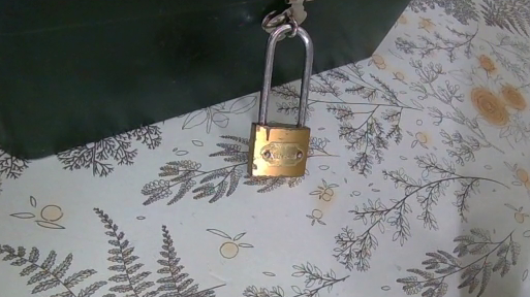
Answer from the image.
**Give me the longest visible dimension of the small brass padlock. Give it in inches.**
2.8

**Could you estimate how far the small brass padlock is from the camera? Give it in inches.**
7.8

